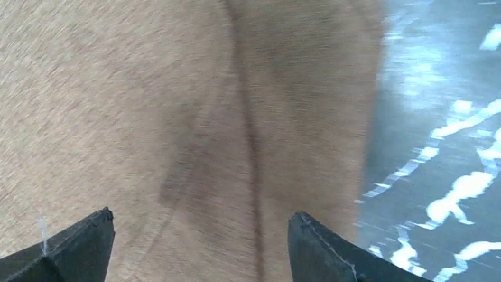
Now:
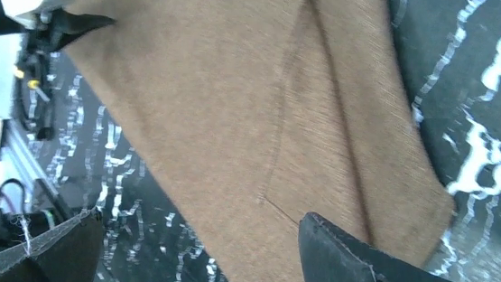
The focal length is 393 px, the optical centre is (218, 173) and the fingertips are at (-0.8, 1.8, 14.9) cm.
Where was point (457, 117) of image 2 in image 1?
[390, 234]
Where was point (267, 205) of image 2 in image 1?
out of view
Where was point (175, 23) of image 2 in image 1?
out of view
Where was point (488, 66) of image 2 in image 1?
[438, 199]
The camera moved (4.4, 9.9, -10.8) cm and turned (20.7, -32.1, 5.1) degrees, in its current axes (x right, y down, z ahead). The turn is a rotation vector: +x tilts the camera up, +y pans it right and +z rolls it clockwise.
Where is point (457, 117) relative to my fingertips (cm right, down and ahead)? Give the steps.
Same point in image 1: (390, 234)
Lens distortion: small
Without the rotation = (390, 234) rotated by (-20.7, 32.1, -5.1) degrees = (913, 463)
Disparity in x = 913 - 457 = 456 px
Pixels from centre = 913 - 218 = 695 px
Depth = (focal length · move right - pixels from centre · move ahead) / disparity = (393 · 4.4 - 695 · (-10.8)) / 456 = (1729.2 - (-7506)) / 456 = 9235.2 / 456 = 20.3 cm
Right of the camera ≈ 12.5 cm
Down from the camera ≈ -2.9 cm
Offset = (right, down, depth) - fingertips = (12.5, -2.9, 20.3) - (-0.8, 1.8, 14.9) = (13.3, -4.7, 5.4) cm
Between the fingers? no
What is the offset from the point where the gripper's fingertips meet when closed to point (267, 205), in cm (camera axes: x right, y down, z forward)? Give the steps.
Same point in image 1: out of view, so can't triangulate
Estimated depth ≈ 29.5 cm
Right of the camera = (x - centre x) · depth / focal length = (267 - 218) · 29.5 / 393 = 3.7 cm
Down from the camera = (y - centre y) · depth / focal length = (205 - 173) · 29.5 / 393 = 2.4 cm
Offset = (right, down, depth) - fingertips = (3.7, 2.4, 29.5) - (-0.8, 1.8, 14.9) = (4.5, 0.6, 14.6) cm
Between the fingers? no
